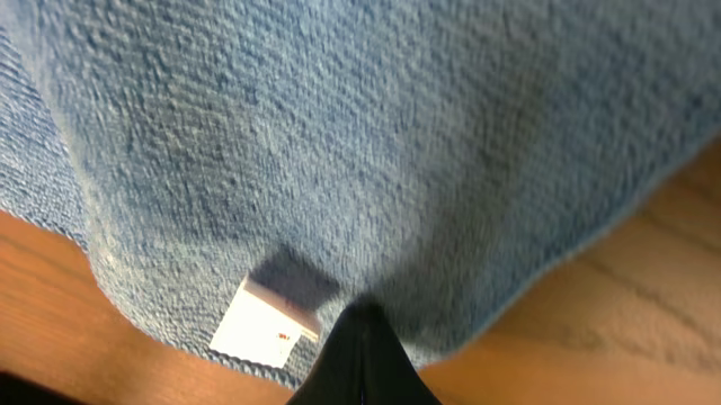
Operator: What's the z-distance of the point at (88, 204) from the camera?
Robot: Approximately 94 millimetres
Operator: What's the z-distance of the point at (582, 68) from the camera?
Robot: Approximately 56 millimetres
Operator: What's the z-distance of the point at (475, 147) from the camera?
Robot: Approximately 65 millimetres
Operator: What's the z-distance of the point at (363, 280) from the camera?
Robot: Approximately 86 millimetres
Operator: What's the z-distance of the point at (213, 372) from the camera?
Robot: Approximately 142 millimetres
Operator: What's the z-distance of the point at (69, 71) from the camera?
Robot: Approximately 72 millimetres
